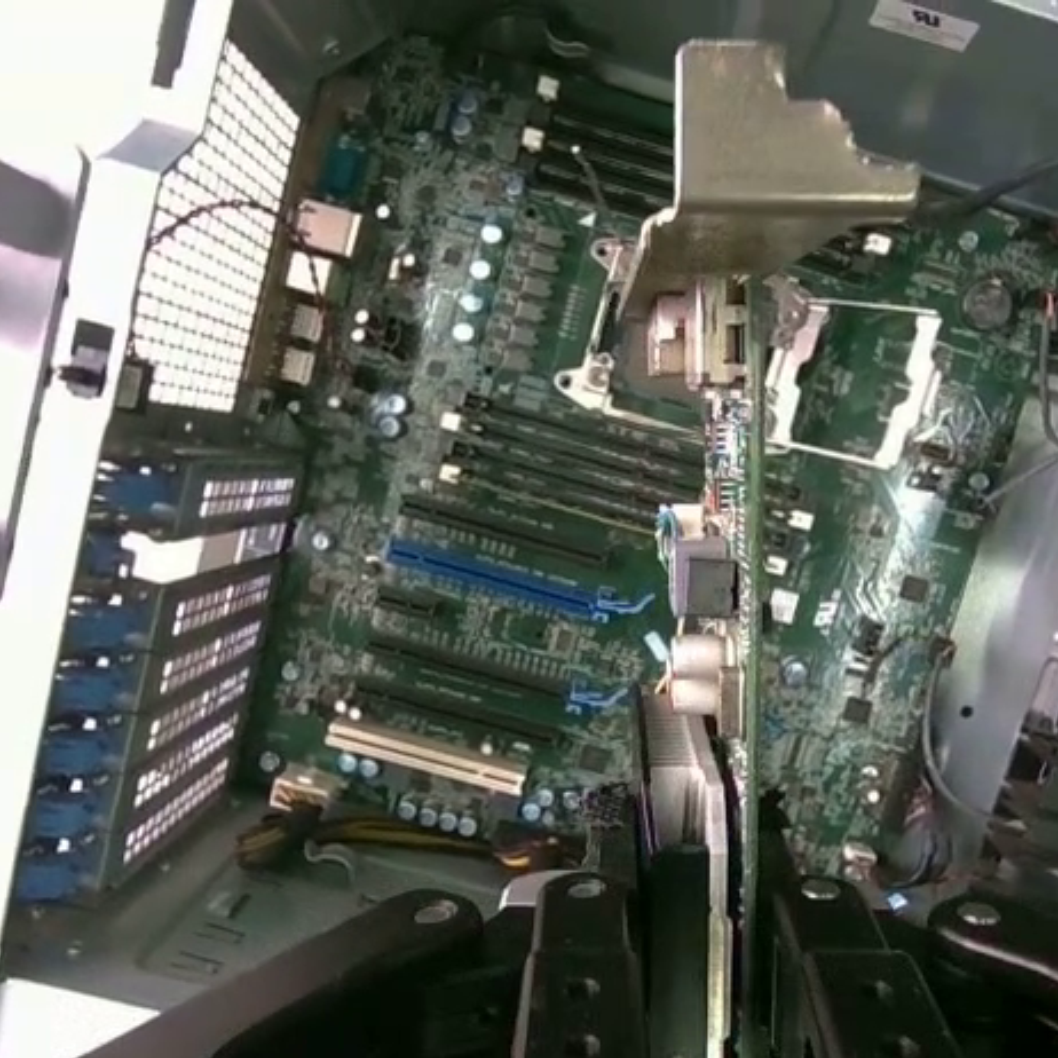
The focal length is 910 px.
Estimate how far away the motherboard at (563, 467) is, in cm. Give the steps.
True span ~ 30.6 cm
Edges: (262, 385), (967, 577)
Span in the image = sqrt((967 - 262)**2 + (577 - 385)**2) = 731 px
Distance = focal length * true span / span in the image = 910 * 30.6 / 731 = 38.1 cm
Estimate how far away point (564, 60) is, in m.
0.353
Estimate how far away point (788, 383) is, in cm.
36.9
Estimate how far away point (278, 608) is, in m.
0.387
